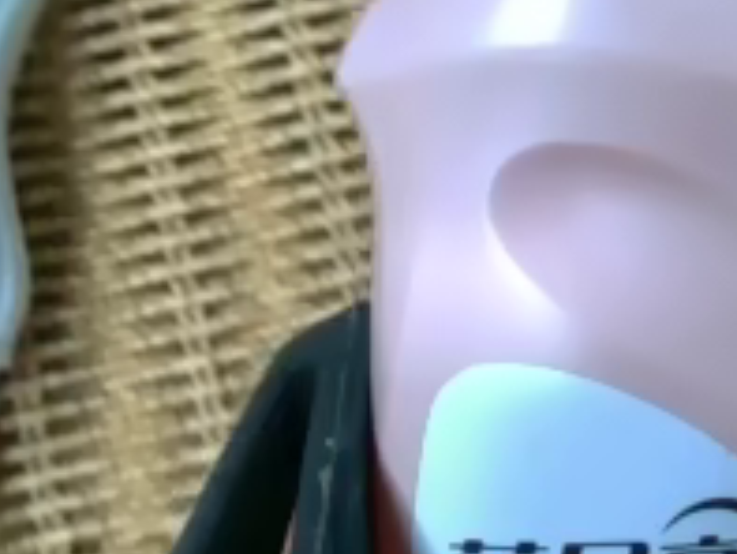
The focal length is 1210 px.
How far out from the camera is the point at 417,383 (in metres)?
0.100

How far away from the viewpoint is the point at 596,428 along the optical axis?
3.70 inches

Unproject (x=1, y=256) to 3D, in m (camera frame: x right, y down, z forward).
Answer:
(-0.056, -0.003, 0.195)

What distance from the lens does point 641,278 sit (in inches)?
3.65

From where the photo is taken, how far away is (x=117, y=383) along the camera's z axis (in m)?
0.215

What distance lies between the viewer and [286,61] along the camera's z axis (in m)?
0.223

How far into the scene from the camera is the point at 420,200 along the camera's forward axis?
9.9 cm

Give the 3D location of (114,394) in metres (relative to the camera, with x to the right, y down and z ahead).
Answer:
(-0.043, 0.021, 0.215)

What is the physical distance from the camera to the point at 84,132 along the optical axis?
0.222 meters

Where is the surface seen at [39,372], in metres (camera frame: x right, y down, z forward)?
(-0.056, 0.017, 0.216)

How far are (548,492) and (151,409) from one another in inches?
5.08

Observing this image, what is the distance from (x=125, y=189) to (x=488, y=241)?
0.443ft

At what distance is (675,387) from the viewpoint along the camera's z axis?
9.3cm

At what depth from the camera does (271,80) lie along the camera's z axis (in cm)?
22.1
